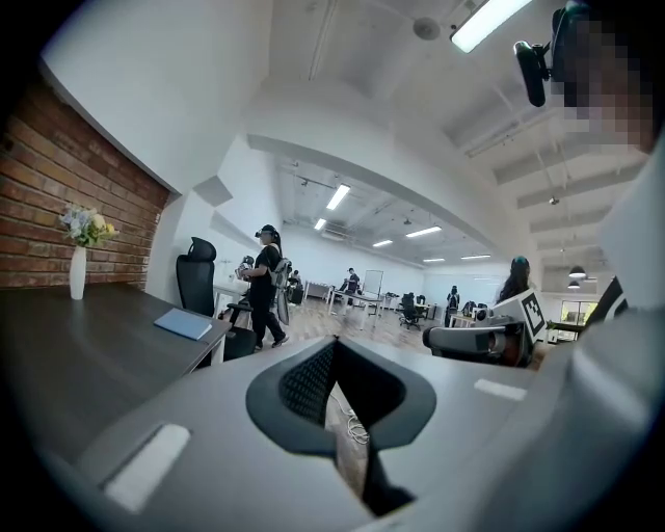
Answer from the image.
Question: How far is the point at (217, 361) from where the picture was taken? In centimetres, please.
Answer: 59 centimeters

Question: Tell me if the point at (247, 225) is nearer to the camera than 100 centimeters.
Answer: no

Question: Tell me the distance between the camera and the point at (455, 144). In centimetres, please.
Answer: 176 centimeters

